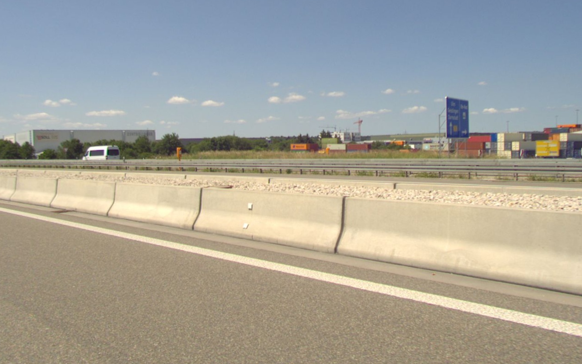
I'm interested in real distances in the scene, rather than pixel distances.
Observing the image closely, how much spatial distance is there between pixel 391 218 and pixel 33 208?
472 inches

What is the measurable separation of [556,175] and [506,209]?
21844 millimetres

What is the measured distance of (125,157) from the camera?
58.1 meters

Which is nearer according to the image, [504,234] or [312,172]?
[504,234]

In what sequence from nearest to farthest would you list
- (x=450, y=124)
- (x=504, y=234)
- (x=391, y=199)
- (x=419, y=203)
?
1. (x=504, y=234)
2. (x=419, y=203)
3. (x=391, y=199)
4. (x=450, y=124)

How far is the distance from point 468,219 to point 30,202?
45.6 ft

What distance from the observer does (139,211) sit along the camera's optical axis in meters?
10.7

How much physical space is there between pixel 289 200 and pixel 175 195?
10.7 feet

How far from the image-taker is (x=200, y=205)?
30.6 feet

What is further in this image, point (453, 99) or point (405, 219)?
point (453, 99)

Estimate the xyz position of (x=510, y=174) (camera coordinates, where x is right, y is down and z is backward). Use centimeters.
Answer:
(1227, -39, -2573)

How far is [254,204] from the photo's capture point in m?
8.29

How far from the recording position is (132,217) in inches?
421

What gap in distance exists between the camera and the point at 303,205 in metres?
7.57

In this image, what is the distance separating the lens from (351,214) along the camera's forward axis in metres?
6.93

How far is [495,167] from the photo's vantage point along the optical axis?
23000 mm

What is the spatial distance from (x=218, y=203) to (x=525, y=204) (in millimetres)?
5320

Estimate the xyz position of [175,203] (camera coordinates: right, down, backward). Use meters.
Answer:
(-2.48, 0.44, -9.91)

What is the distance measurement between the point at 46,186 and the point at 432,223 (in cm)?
1262

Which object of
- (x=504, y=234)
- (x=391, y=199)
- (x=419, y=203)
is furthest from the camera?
(x=391, y=199)

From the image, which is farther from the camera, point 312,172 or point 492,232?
point 312,172

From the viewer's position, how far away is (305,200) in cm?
754

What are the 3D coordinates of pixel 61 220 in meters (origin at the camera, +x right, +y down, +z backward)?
(-5.43, 0.88, -10.92)
